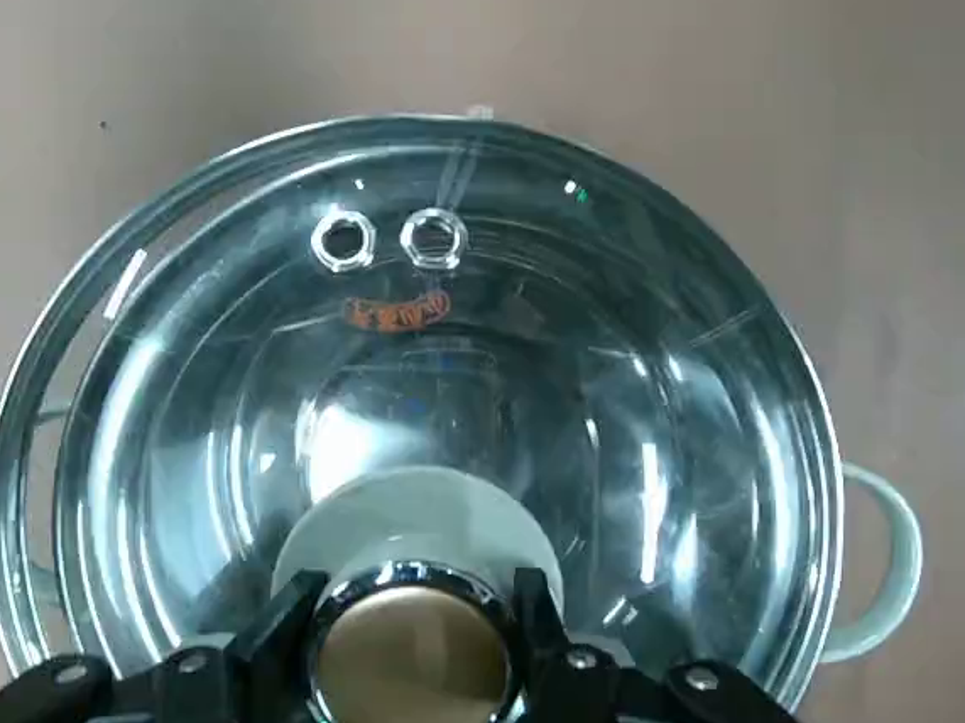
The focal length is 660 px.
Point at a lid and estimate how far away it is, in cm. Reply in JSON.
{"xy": [360, 298], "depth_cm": 21.8}
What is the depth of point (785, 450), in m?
0.192
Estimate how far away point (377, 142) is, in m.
0.182
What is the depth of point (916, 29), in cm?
30.8
